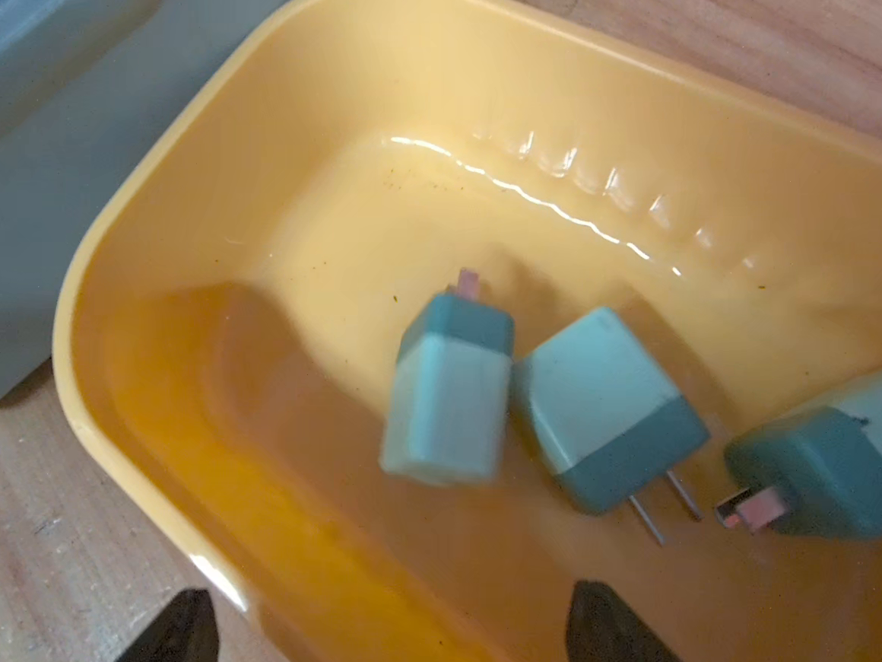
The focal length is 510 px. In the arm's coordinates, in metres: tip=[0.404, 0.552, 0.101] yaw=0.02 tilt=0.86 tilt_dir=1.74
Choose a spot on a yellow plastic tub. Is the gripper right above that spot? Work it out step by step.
Yellow plastic tub: pixel (309, 138)
Where the gripper would land: (431, 586)
Gap right in the image ≈ -0.044 m
Gap up in the image ≈ 0.151 m
Image right, in the arm's axes = (cos(yaw), sin(yaw)) = (cos(0.02), sin(0.02)) = (1.000, 0.020)
Image up, in the arm's axes = (-sin(yaw), cos(yaw)) = (-0.020, 1.000)
Move = gap right × image right + gap up × image up = -0.044 × (1.000, 0.020) + 0.151 × (-0.020, 1.000) = (-0.047, 0.150) m
New position = tip + move = (0.404, 0.552) + (-0.047, 0.150) = (0.357, 0.702) m
Distance to move = √((-0.047)² + 0.150²) = 0.157 m
Lined up (within 0.02 m)? 0.157 ≥ 0.02, so no
